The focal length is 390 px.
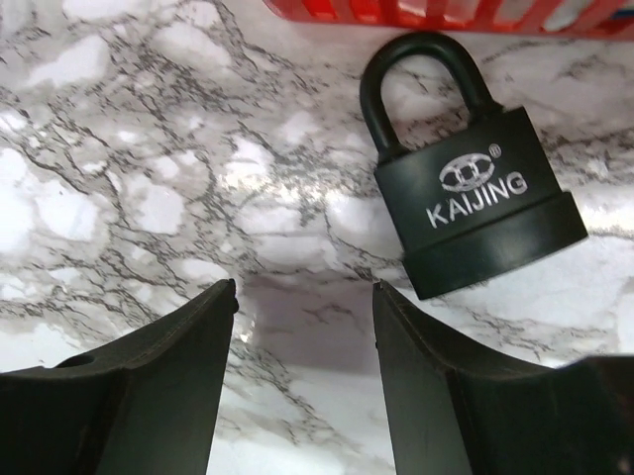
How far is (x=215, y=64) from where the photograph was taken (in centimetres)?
15.7

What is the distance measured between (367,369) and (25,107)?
18.8 centimetres

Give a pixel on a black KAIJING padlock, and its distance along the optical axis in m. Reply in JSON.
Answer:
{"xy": [475, 213], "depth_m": 0.121}

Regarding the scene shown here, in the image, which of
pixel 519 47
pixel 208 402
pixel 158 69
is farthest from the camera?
pixel 158 69

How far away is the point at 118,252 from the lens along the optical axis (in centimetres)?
17.0

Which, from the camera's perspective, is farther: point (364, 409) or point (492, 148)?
point (364, 409)

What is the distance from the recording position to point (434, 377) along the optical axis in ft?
0.236

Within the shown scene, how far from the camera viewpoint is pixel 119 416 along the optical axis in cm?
6.4

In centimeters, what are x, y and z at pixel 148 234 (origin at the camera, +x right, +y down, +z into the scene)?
(-7.4, -0.4, 16.7)

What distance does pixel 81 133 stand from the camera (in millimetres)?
168

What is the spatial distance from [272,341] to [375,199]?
2.87 inches

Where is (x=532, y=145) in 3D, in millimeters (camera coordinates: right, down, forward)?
(68, -31, 122)

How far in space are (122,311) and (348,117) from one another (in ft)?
0.424

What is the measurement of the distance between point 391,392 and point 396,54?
0.116 meters

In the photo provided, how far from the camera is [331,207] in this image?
155 millimetres

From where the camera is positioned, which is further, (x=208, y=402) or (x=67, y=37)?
(x=67, y=37)

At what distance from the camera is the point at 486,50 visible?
142 mm

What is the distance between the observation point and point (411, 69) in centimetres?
14.6
